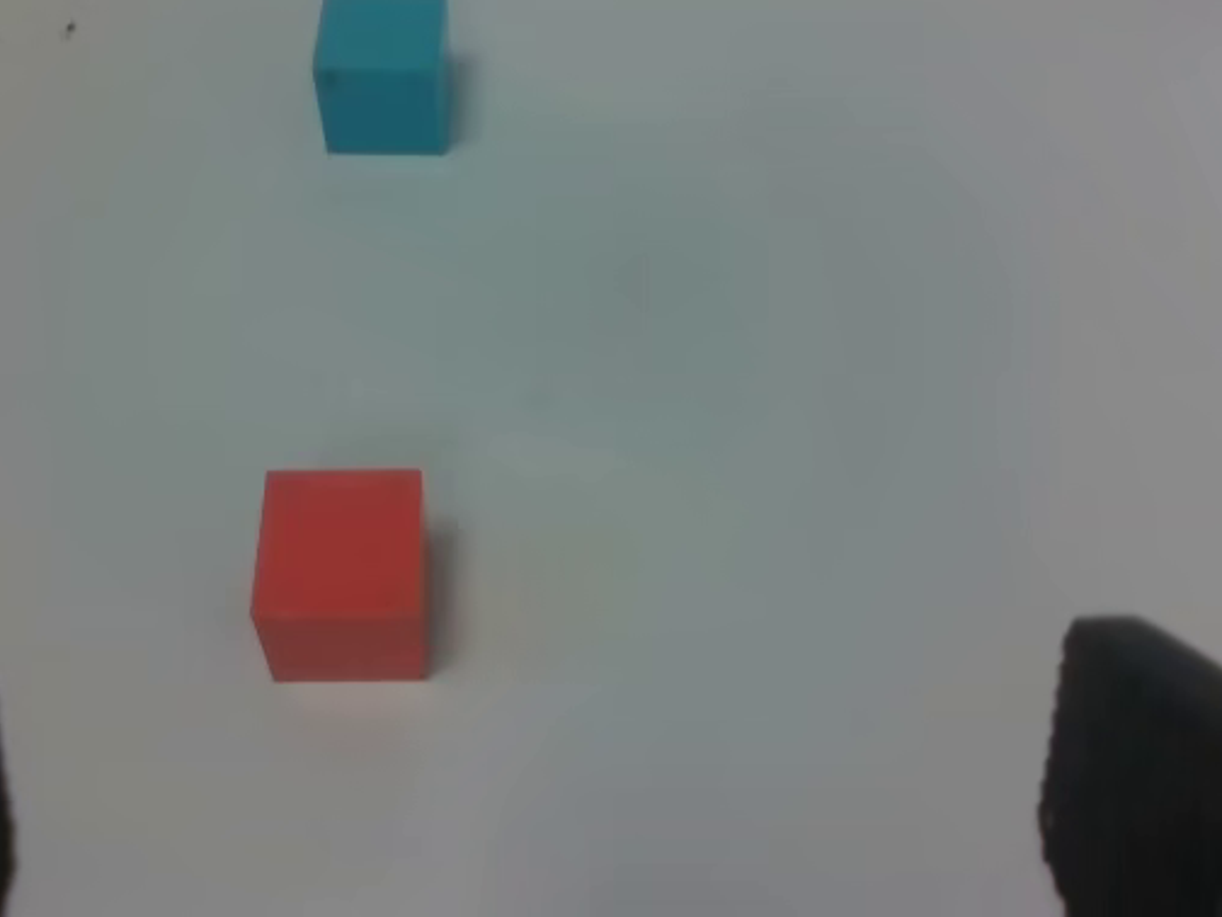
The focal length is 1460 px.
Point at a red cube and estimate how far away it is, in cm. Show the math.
Pixel: (343, 576)
Opposite edges: (340, 471), (340, 680)
Size in the image = 680 - 471 = 209 px
Real size ≈ 5.1 cm
Distance from the camera = focal length · real size / size in the image = 1460 · 5.1 / 209 = 35.6 cm
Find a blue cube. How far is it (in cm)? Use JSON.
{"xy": [389, 66], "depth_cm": 45.2}
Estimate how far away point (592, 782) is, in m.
0.341
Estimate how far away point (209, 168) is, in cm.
47.1
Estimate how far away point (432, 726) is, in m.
0.351
